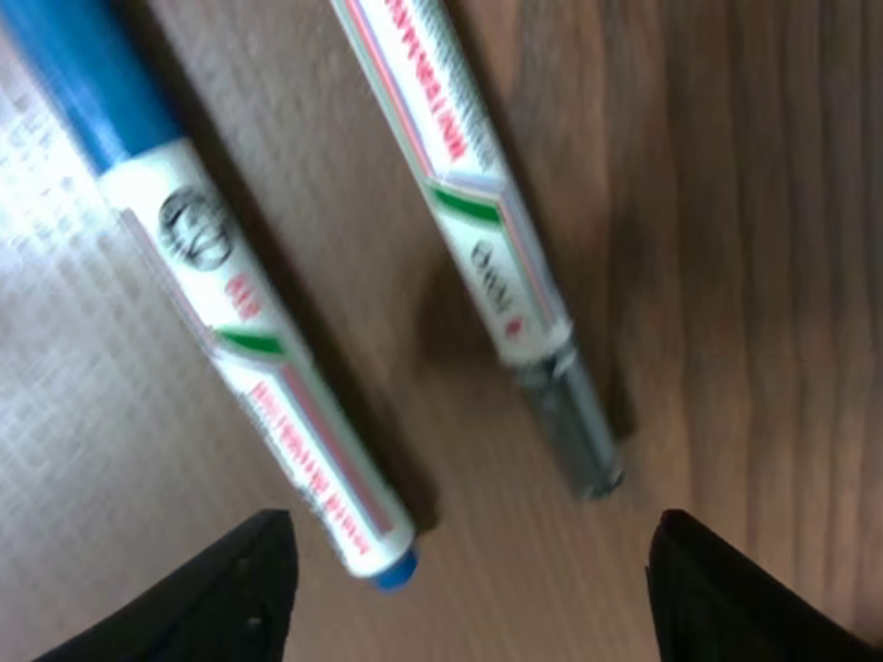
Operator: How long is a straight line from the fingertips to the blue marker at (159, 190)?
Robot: Around 2.9 inches to the blue marker at (159, 190).
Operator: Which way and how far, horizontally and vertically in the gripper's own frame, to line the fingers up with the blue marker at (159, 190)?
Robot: Move the gripper 1.9 inches to the left and 2.0 inches up.
